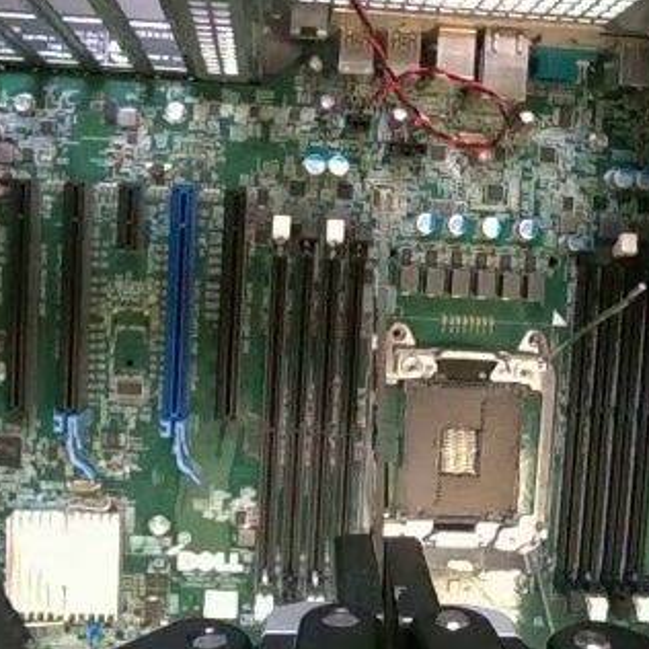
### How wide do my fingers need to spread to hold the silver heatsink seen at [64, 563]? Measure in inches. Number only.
1.8

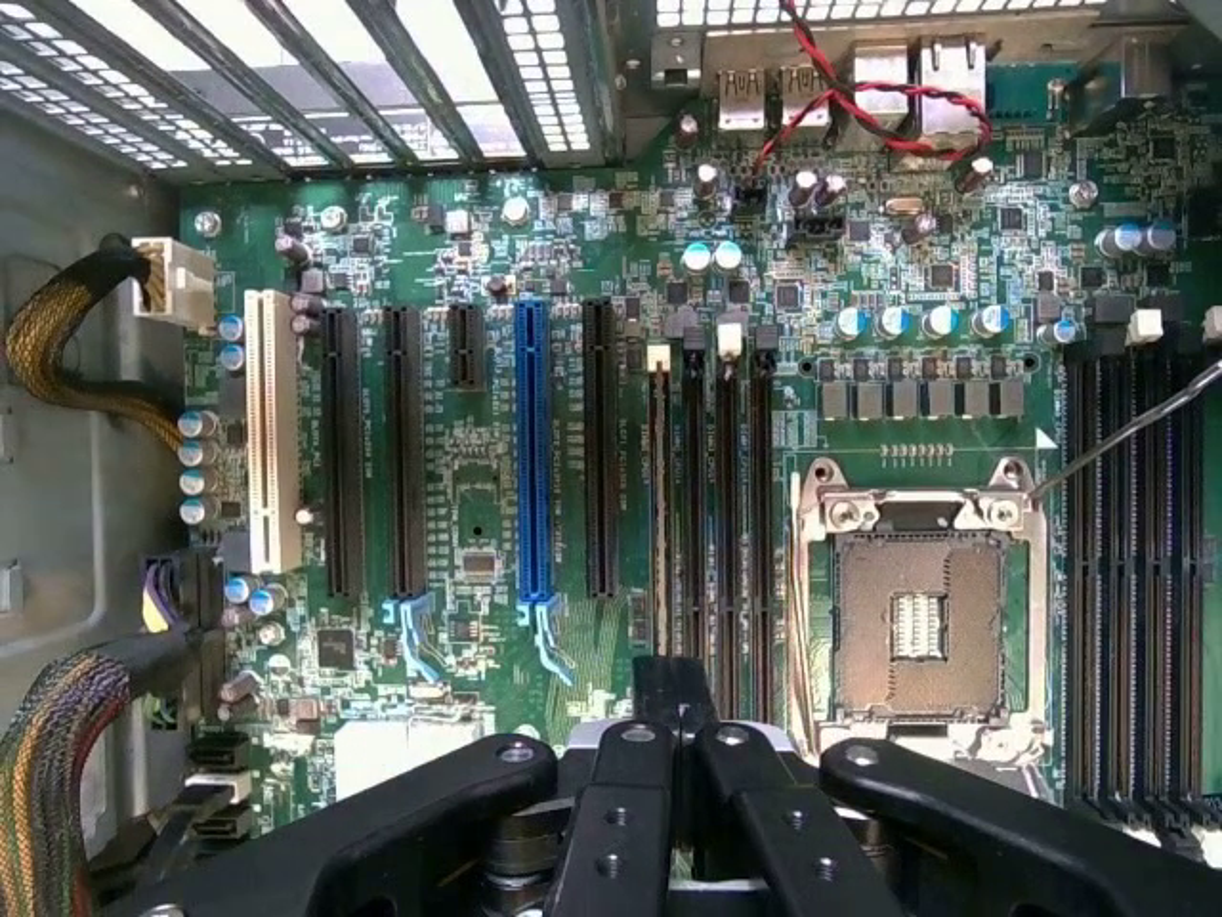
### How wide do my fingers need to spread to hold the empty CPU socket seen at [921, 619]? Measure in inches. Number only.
1.9

